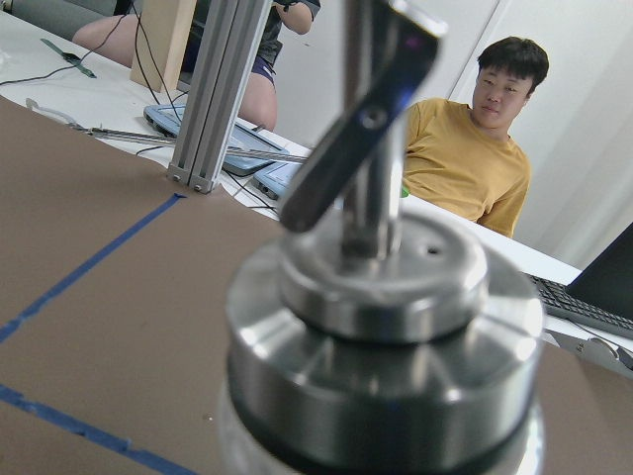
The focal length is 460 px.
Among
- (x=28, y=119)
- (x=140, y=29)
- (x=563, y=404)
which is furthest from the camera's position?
(x=140, y=29)

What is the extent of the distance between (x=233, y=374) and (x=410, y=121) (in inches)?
61.66

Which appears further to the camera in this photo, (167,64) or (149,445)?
(167,64)

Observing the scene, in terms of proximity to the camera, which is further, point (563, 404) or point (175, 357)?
point (563, 404)

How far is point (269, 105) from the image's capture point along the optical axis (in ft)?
4.82

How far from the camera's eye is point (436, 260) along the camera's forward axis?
0.13 metres

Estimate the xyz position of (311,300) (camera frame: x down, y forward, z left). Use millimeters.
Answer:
(17, 123, 2)

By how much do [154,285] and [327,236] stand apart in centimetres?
36.2

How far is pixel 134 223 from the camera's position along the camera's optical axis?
533 millimetres

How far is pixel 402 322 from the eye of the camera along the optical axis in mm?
117

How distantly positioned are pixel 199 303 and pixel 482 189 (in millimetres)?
1251

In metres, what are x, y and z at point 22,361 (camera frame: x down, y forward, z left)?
(0.093, 0.337, 0.219)

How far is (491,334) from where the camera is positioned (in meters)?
0.12

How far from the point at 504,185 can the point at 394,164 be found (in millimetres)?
1551

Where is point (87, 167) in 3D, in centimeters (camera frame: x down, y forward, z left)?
(-8.9, 59.6, 30.0)

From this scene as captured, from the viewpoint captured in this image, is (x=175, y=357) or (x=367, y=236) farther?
(x=175, y=357)

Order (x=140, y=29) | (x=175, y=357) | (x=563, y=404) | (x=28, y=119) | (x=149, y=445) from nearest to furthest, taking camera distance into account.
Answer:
(x=149, y=445)
(x=175, y=357)
(x=563, y=404)
(x=28, y=119)
(x=140, y=29)

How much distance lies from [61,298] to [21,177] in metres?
0.21

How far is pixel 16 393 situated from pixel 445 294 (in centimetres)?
32.5

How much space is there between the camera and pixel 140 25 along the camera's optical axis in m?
1.19

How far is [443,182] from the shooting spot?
148.1cm

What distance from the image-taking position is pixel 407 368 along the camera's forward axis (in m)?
0.12

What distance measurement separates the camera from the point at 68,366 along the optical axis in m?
0.35
